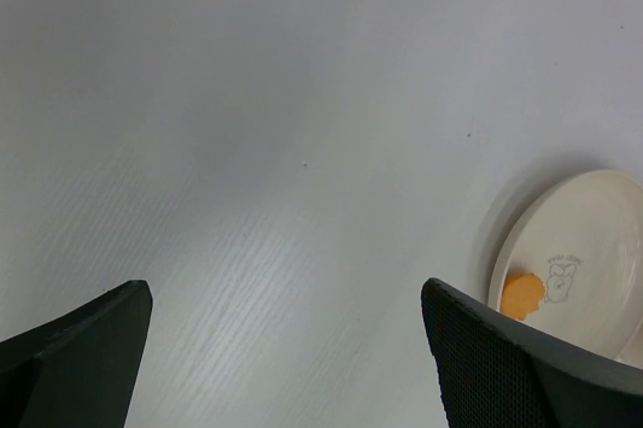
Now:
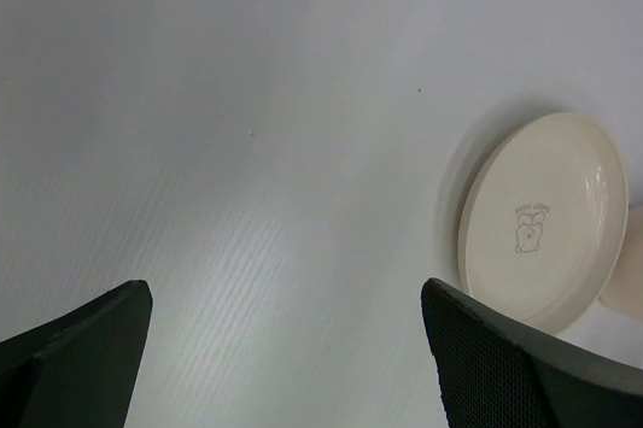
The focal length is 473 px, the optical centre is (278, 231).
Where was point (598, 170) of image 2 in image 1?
[634, 229]
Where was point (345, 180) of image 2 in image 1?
[390, 215]
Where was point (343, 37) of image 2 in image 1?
[405, 79]
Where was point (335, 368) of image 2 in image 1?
[357, 397]
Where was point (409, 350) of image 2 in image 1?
[430, 386]
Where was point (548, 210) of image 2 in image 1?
[580, 263]
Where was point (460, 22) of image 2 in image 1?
[517, 73]
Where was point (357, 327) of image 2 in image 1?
[383, 359]
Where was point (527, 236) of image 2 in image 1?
[557, 287]
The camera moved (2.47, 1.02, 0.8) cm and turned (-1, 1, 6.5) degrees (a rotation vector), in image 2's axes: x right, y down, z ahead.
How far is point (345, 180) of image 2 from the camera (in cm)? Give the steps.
In image 1: (390, 215)
Lens distortion: small
With the camera's turn undone = (390, 215) rotated by (1, -1, -6.5) degrees = (378, 195)
Disparity in x = 378 − 345 = 33 px
Pixels from centre = 378 − 278 = 100 px
Depth = (focal length × move right − pixels from centre × move ahead) ÷ disparity = (473 × 2.47 − 100 × 0.8) ÷ 33 = (1168.31 − 80) ÷ 33 = 1088.31 ÷ 33 = 33.0 cm
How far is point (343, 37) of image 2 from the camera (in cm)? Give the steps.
In image 1: (405, 79)
Lens distortion: small
With the camera's turn undone = (405, 79) rotated by (1, -1, -6.5) degrees = (378, 58)
Disparity in x = 378 − 343 = 35 px
Pixels from centre = 378 − 278 = 100 px
Depth = (focal length × move right − pixels from centre × move ahead) ÷ disparity = (473 × 2.47 − 100 × 0.8) ÷ 35 = (1168.31 − 80) ÷ 35 = 1088.31 ÷ 35 = 31.1 cm
